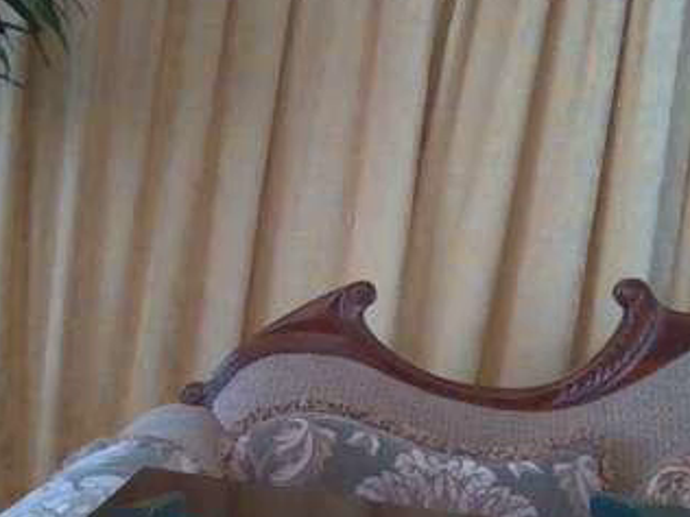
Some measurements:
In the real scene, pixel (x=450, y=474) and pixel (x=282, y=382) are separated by 0.4 m, point to point.
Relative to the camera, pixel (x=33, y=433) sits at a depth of 2.3 m.
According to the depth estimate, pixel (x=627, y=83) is 2.3 m from the camera.
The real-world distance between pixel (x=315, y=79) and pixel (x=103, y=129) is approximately 0.6 m.
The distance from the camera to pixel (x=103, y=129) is 2.3 m.
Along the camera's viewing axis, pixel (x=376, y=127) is 2.3 m out.
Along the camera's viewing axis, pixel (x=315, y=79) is 2.3 m out.
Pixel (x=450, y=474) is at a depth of 1.5 m.
